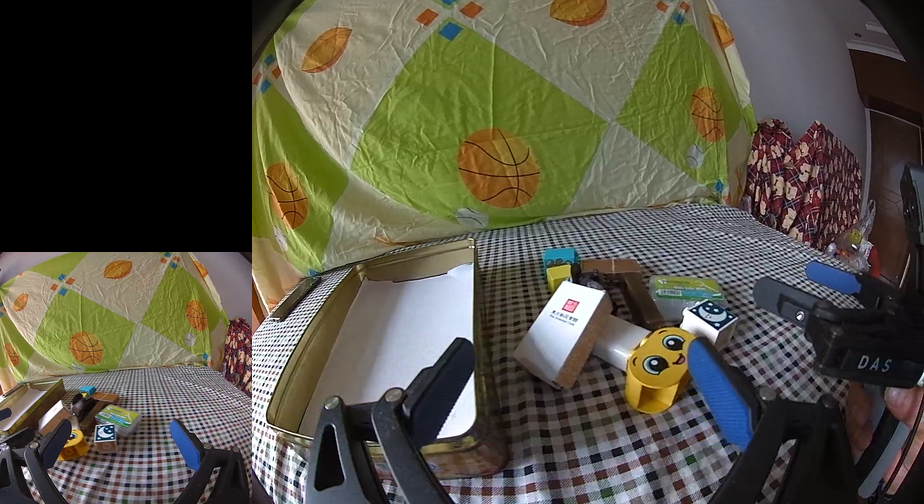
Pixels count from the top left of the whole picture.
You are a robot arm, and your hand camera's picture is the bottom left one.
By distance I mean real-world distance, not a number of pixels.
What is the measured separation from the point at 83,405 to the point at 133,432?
126 millimetres

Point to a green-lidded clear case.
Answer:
(119, 419)

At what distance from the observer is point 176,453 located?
0.140 metres

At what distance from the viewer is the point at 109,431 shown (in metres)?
0.164

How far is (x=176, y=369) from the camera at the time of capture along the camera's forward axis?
0.487 m

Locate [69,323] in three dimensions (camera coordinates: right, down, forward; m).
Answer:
(-0.249, -0.247, 0.449)

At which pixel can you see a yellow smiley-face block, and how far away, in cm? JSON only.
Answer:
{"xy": [73, 445], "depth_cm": 13.6}

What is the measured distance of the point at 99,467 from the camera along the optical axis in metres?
0.129

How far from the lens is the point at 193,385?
1.125 ft

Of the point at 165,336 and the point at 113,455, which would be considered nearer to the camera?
the point at 113,455

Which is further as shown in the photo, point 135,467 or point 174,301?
point 174,301

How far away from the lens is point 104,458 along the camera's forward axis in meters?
0.145

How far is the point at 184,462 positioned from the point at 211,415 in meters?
0.140

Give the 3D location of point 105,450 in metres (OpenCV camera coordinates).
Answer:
(-0.029, 0.108, 0.152)

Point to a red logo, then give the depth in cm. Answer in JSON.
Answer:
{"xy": [55, 410], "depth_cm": 19.9}

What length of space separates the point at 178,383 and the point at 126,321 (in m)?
0.321

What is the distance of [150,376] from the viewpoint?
1.487 ft

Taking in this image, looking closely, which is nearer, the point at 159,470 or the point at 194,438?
the point at 194,438

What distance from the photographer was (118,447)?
0.545 feet

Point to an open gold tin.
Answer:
(28, 405)

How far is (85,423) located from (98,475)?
0.100 meters
